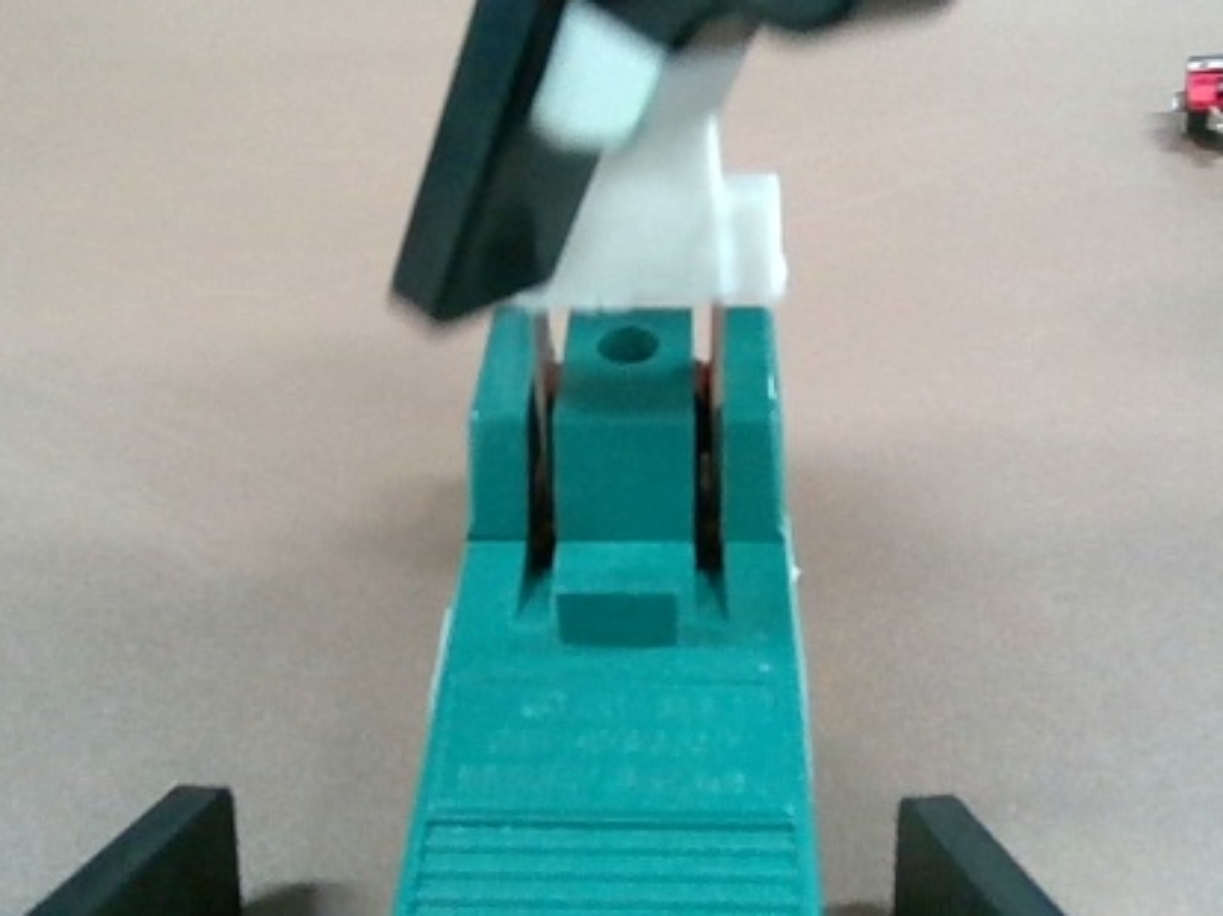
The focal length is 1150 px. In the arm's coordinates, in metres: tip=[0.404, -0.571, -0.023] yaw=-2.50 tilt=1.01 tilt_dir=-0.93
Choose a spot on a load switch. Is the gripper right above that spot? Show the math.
Load switch: at (612, 814)
Where the gripper would land: (575, 844)
Offset right in the picture ≈ 0.007 m
Offset up in the picture ≈ -0.024 m, after correcting for the viewing angle (in raw pixels, the point is above the landing spot)
Picture right, in the arm's axes = (cos(yaw), sin(yaw)) = (cos(-2.50), sin(-2.50)) = (-0.801, -0.598)
Picture up, in the arm's axes = (-sin(yaw), cos(yaw)) = (0.598, -0.801)
Move = offset right × picture right + offset up × picture up = 0.007 × (-0.801, -0.598) + (-0.024) × (0.598, -0.801) = (-0.020, 0.015) m
New position = tip + move = (0.404, -0.571) + (-0.020, 0.015) = (0.384, -0.556) m
Length of the move = √((-0.020)² + 0.015²) = 0.025 m
Lined up (within 0.02 m)? 0.025 ≥ 0.02, so no
